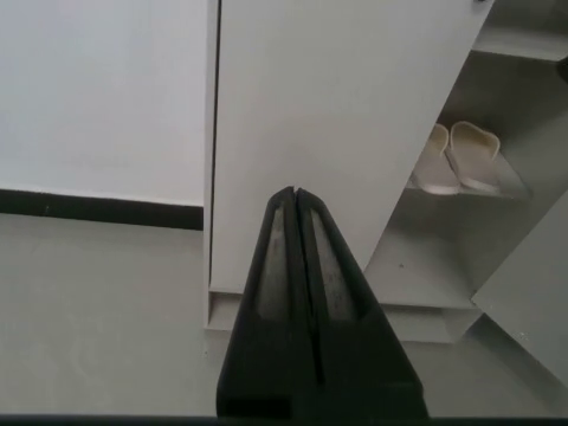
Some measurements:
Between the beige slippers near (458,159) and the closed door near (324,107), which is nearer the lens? closed door
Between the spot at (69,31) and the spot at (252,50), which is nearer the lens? spot at (252,50)
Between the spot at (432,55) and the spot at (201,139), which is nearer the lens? spot at (432,55)
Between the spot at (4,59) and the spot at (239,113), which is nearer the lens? spot at (239,113)
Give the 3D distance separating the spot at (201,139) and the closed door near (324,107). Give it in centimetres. 44.5
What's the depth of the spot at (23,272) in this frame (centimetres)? 86.2
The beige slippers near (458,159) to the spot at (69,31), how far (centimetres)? 74.6
